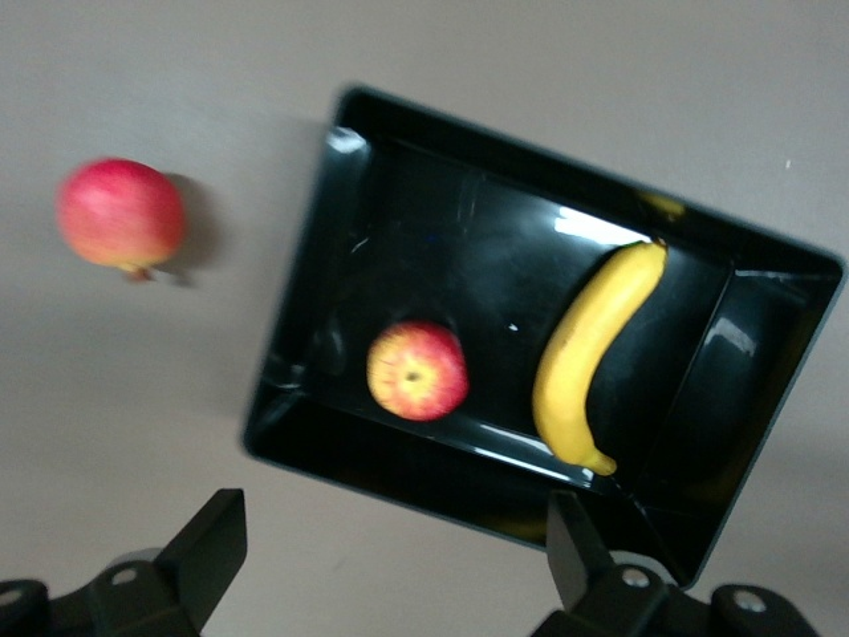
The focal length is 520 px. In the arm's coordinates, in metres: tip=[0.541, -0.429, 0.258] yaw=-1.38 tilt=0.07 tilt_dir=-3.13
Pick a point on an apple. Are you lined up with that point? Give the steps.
Apple: pixel (417, 377)
Going straight down, the gripper lands at: (417, 371)
Offset right in the picture ≈ 0.000 m
Offset up in the picture ≈ -0.005 m
Picture right, in the arm's axes = (cos(yaw), sin(yaw)) = (cos(-1.38), sin(-1.38)) = (0.190, -0.982)
Picture up, in the arm's axes = (-sin(yaw), cos(yaw)) = (0.982, 0.190)
Move = offset right · picture right + offset up · picture up = 0.000 · (0.190, -0.982) + (-0.005) · (0.982, 0.190) = (-0.005, -0.001) m
Goal = tip + move = (0.541, -0.429) + (-0.005, -0.001) = (0.536, -0.430) m
Length of the move = √((-0.005)² + (-0.001)²) = 0.005 m
Lined up (within 0.02 m)? 0.005 < 0.02, so yes
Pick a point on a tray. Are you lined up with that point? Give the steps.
Tray: pixel (446, 222)
Going straight down, the gripper lands at: (417, 371)
Offset right in the picture ≈ 0.023 m
Offset up in the picture ≈ 0.102 m
Picture right, in the arm's axes = (cos(yaw), sin(yaw)) = (cos(-1.38), sin(-1.38)) = (0.190, -0.982)
Picture up, in the arm's axes = (-sin(yaw), cos(yaw)) = (0.982, 0.190)
Move = offset right · picture right + offset up · picture up = 0.023 · (0.190, -0.982) + 0.102 · (0.982, 0.190) = (0.105, -0.003) m
Goal = tip + move = (0.541, -0.429) + (0.105, -0.003) = (0.646, -0.432) m
Length of the move = √(0.105² + (-0.003)²) = 0.105 m
Lined up (within 0.02 m)? 0.105 ≥ 0.02, so no
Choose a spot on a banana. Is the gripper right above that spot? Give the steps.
Banana: pixel (626, 279)
Going straight down, the gripper lands at: (417, 371)
Offset right in the picture ≈ 0.151 m
Offset up in the picture ≈ 0.057 m
Picture right, in the arm's axes = (cos(yaw), sin(yaw)) = (cos(-1.38), sin(-1.38)) = (0.190, -0.982)
Picture up, in the arm's axes = (-sin(yaw), cos(yaw)) = (0.982, 0.190)
Move = offset right · picture right + offset up · picture up = 0.151 · (0.190, -0.982) + 0.057 · (0.982, 0.190) = (0.085, -0.137) m
Goal = tip + move = (0.541, -0.429) + (0.085, -0.137) = (0.626, -0.566) m
Length of the move = √(0.085² + (-0.137)²) = 0.161 m
Lined up (within 0.02 m)? 0.161 ≥ 0.02, so no
